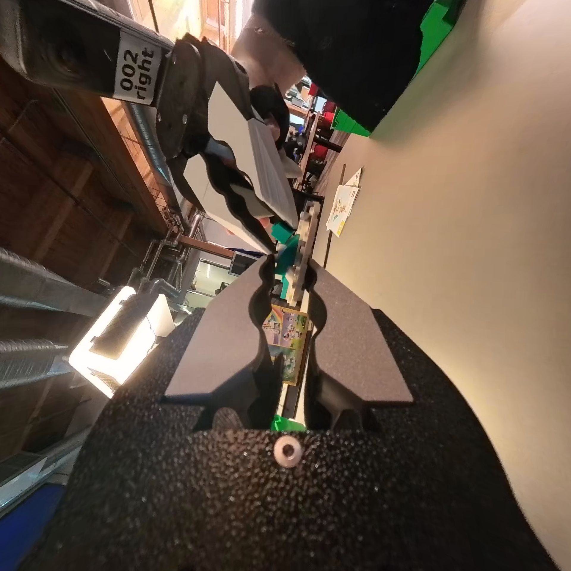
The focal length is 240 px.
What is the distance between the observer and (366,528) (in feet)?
0.133

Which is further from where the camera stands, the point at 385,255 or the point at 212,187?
the point at 385,255

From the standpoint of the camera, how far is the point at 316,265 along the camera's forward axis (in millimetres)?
123

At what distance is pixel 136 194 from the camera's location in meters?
3.714

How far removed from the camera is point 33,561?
0.040 m

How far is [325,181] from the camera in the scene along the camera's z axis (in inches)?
191.60

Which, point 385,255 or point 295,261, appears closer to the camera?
point 295,261

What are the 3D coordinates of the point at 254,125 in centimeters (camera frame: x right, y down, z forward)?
(-1.8, -9.0, 13.5)

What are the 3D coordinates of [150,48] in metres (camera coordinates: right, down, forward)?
(-0.091, -0.159, 0.160)

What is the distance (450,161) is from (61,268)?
14.078 ft

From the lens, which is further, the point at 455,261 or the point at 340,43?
the point at 455,261

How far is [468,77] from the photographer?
31.0 cm

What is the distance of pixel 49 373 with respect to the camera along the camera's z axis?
2673 mm

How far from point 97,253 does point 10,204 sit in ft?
4.219

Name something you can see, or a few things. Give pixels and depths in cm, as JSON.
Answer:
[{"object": "plate", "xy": [304, 247], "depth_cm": 11.9}, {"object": "teal brick", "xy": [282, 231], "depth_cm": 13.8}, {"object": "instruction booklet", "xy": [343, 204], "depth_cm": 66.5}]

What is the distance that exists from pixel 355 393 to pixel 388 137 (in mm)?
591

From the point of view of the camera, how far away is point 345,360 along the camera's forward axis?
0.243 ft

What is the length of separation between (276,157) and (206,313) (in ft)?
0.333
